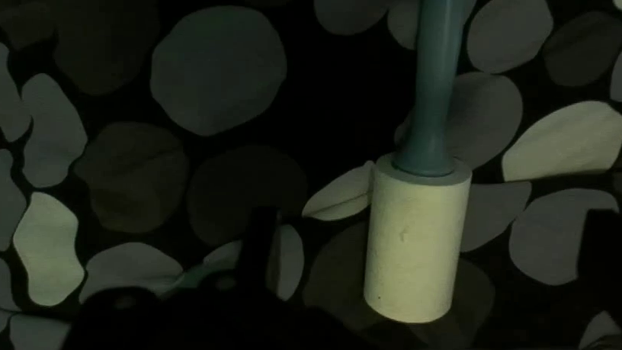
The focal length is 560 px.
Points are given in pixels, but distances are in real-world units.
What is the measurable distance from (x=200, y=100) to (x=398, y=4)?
136mm

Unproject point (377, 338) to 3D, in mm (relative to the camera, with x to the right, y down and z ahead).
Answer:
(50, 122, 417)

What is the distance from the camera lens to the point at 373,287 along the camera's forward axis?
38.3cm

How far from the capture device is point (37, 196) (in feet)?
1.338

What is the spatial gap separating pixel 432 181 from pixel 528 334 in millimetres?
185

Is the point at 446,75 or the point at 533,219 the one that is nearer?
the point at 446,75

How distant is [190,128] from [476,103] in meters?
0.187

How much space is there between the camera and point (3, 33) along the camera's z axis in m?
0.414

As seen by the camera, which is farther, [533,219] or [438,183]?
[533,219]

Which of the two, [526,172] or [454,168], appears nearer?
[454,168]

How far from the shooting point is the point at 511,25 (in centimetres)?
35.2

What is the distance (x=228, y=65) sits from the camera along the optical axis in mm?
345

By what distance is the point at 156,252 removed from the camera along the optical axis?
386mm

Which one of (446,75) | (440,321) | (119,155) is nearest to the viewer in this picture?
(446,75)

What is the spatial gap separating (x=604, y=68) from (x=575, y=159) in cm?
6.5

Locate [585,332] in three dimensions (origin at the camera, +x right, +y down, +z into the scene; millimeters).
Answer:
(221, 127, 447)

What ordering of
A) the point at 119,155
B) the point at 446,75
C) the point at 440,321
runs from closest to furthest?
the point at 446,75, the point at 119,155, the point at 440,321

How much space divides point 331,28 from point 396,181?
0.101 m

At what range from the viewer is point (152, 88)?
0.354m

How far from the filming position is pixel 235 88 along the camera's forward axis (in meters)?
0.351

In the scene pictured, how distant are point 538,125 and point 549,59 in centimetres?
4.5

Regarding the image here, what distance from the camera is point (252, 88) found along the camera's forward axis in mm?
351

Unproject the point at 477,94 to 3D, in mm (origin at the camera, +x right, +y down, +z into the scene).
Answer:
(110, -53, 366)
